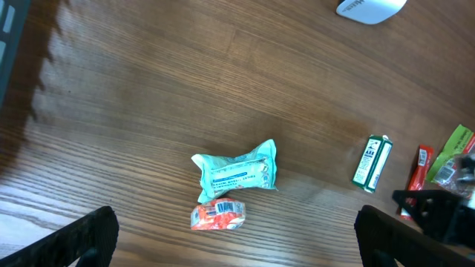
Check whether the teal packet near 246,170 lies right of the TCP.
Yes
Which direction and how far sideways to align the fingertips with the orange packet near 217,215? Answer in inches. Leave out the unit. Use signs: + is right.
-1.1
If the hand keeps moving straight where it points, how far until the fingertips are level with the teal packet near 246,170? Answer in inches. Leave out the unit.
8.2
If I'm looking through this camera, how far away is the orange packet near 217,215? Answer in inches. Leave out the unit.
12.9
